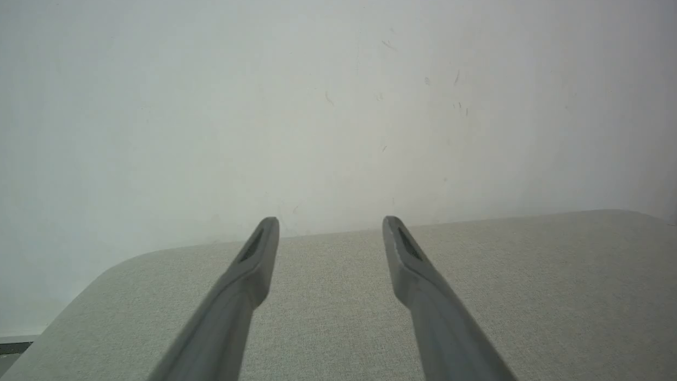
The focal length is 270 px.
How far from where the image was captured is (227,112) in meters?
0.522

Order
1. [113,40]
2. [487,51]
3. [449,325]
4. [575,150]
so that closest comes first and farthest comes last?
[449,325]
[113,40]
[487,51]
[575,150]

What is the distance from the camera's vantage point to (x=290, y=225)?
0.637m

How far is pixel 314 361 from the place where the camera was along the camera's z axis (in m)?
0.248

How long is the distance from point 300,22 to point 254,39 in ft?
0.287

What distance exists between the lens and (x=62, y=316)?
1.125ft

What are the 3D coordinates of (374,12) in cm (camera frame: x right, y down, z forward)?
(6.6, -32.8, 48.4)

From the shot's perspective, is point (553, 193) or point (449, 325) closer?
point (449, 325)

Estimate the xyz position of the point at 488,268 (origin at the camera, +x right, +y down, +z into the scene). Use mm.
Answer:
(203, 105, 360)

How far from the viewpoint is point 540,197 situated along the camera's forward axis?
0.694m

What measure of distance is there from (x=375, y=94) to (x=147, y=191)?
520 mm

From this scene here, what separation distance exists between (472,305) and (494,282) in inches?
2.34

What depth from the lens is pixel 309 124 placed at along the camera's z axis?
0.549 metres

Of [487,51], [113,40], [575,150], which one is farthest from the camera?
[575,150]

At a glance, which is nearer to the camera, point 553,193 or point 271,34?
point 271,34

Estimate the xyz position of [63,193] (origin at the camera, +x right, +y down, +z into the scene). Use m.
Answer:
(-0.581, 0.007, 0.547)

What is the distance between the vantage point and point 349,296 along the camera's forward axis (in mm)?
323

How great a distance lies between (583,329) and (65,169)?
2.851 ft

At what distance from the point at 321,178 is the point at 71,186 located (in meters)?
0.524

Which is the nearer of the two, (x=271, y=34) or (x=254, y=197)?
(x=271, y=34)

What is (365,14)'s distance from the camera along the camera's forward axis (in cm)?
48.3

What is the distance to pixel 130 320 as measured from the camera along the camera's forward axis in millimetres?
315

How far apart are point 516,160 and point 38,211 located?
3.586 ft
